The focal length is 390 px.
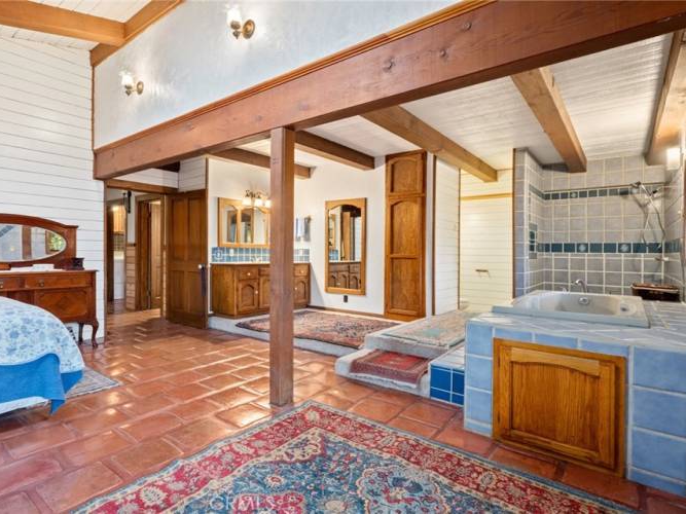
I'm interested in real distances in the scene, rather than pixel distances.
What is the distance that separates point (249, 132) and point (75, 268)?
305 centimetres

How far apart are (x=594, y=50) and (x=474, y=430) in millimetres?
2127

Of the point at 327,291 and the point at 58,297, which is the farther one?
the point at 327,291

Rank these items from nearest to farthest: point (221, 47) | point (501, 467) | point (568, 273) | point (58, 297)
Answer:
point (501, 467), point (221, 47), point (58, 297), point (568, 273)

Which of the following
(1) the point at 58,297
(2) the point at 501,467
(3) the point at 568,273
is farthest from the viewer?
(3) the point at 568,273

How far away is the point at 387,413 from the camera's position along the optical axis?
2749mm

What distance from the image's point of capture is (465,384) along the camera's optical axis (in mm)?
2515

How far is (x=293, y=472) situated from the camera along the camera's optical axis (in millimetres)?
1962

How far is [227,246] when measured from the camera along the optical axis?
6.03 meters

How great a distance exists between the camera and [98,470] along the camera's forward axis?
1.95 metres

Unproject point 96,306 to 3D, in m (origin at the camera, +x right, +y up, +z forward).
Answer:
(-2.97, -0.60, 4.56)

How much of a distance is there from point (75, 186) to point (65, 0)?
6.57 ft

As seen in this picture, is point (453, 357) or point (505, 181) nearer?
point (453, 357)

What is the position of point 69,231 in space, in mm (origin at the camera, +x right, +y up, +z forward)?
(-3305, 305, 4562)

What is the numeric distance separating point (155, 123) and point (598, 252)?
606cm

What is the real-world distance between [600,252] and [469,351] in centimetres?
451

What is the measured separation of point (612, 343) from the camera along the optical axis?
206 centimetres

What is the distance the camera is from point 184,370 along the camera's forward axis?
3600mm

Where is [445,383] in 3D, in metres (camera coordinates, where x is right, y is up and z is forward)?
(0.77, -0.96, 3.00)

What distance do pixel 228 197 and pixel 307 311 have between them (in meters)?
2.24

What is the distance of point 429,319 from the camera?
4990 mm

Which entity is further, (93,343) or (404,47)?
(93,343)

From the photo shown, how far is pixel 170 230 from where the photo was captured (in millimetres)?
6321
